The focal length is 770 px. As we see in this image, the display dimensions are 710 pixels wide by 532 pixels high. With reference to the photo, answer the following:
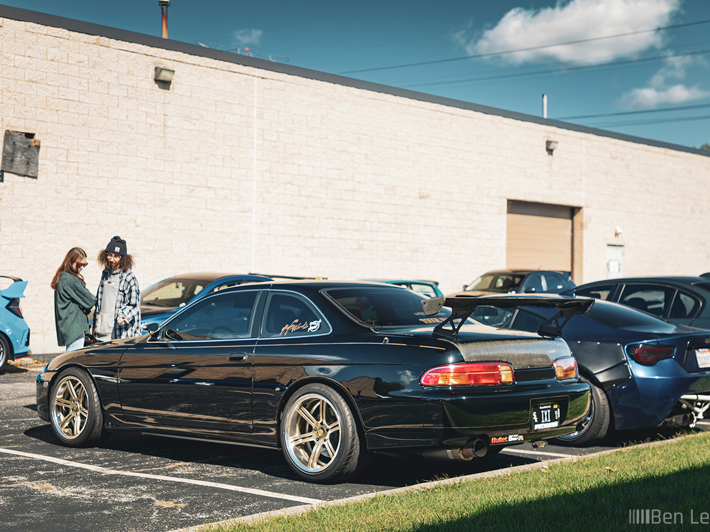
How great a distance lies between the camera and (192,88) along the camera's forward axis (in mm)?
17105

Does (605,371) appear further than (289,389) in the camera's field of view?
Yes

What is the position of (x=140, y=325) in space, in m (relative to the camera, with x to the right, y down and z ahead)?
(-2.41, 0.67, 8.64)

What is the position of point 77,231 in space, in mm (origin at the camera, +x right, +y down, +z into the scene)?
(-5553, -698, 15404)

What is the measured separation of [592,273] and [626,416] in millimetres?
20468

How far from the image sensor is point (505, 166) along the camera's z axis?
23.7 metres

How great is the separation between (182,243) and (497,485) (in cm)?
1281

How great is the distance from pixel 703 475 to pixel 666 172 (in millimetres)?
26138

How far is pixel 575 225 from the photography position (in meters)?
26.3

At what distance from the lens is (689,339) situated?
705cm

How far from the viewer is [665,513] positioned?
432 cm

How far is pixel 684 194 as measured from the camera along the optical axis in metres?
29.9

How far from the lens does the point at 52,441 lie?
7127 millimetres

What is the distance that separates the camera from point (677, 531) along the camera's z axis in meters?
4.02

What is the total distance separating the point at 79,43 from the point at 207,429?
11.9m

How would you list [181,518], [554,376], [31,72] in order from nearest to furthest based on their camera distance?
1. [181,518]
2. [554,376]
3. [31,72]

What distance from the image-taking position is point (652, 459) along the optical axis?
234 inches

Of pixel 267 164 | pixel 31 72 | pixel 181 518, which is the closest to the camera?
pixel 181 518

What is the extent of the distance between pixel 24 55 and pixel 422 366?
41.7 feet

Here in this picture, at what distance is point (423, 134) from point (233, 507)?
58.0 ft

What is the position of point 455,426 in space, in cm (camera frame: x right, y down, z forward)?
(65, 104, 501)

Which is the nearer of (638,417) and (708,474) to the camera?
(708,474)

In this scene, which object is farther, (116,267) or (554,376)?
(116,267)
